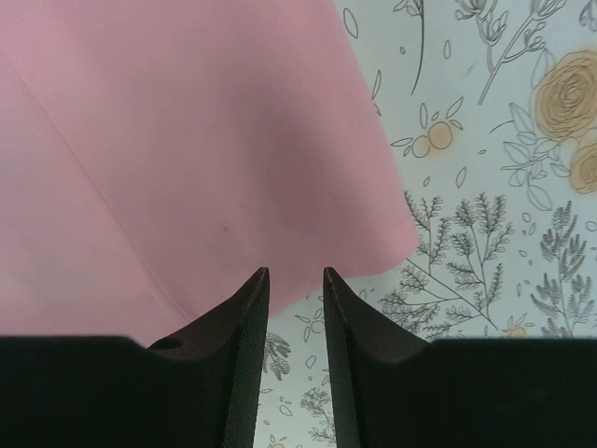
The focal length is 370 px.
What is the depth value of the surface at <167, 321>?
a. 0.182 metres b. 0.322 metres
a
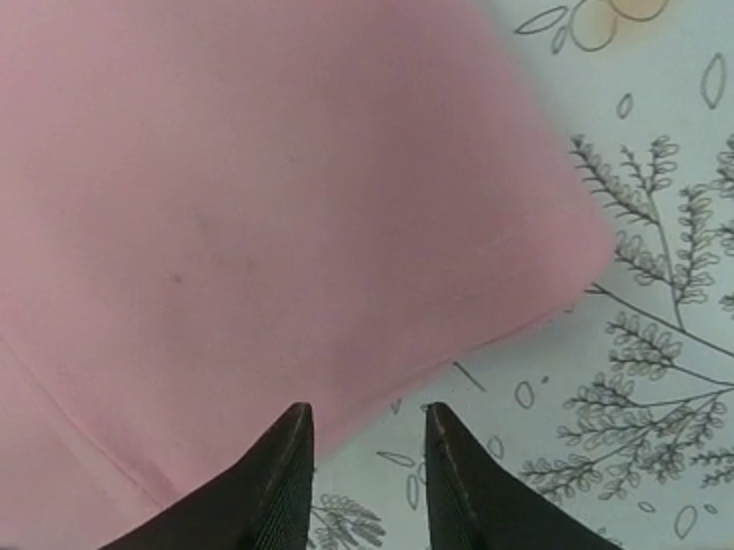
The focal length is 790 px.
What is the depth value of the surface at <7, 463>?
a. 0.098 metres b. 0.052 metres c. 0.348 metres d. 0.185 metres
d
